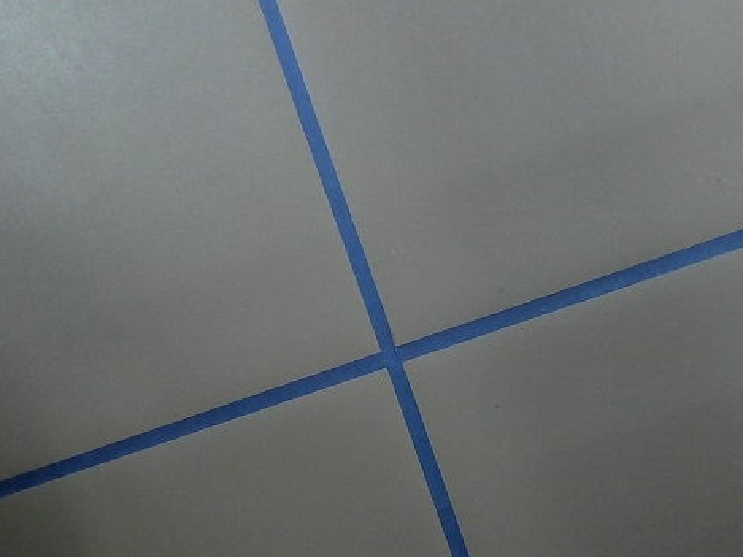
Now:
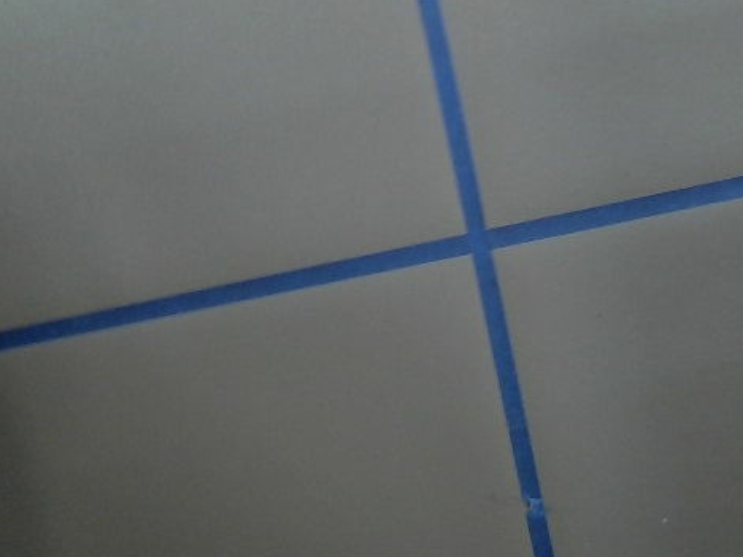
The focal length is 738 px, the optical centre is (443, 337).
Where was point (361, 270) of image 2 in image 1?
[300, 391]
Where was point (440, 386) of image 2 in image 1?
[376, 478]
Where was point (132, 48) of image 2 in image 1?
[106, 240]
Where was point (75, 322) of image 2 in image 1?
[84, 458]
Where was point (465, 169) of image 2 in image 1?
[372, 300]
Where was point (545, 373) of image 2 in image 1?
[460, 459]
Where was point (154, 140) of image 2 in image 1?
[130, 308]
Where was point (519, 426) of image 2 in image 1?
[445, 505]
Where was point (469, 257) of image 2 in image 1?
[385, 371]
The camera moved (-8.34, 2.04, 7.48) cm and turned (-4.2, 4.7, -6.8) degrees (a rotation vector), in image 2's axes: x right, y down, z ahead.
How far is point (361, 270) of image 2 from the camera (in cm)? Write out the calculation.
Same point in image 1: (300, 391)
Lens distortion: small
Without the rotation = (300, 391) rotated by (4.2, -4.7, 6.8) degrees = (234, 316)
Disparity in x = 234 − 361 = -127 px
Pixels from centre = 234 − 443 = -209 px
Depth = (focal length × move right − pixels from centre × move ahead) / disparity = (738 × (-8.34) − (-209) × 7.48) / (-127) = (-6154.92 − (-1563.32)) / (-127) = -4591.6 / (-127) = 36.2 cm
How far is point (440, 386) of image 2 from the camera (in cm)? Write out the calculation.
Same point in image 1: (376, 478)
Lens distortion: small
Without the rotation = (376, 478) rotated by (4.2, -4.7, 6.8) degrees = (302, 412)
Disparity in x = 302 − 440 = -138 px
Pixels from centre = 302 − 443 = -141 px
Depth = (focal length × move right − pixels from centre × move ahead) / disparity = (738 × (-8.34) − (-141) × 7.48) / (-138) = (-6154.92 − (-1054.68)) / (-138) = -5100.24 / (-138) = 37.0 cm
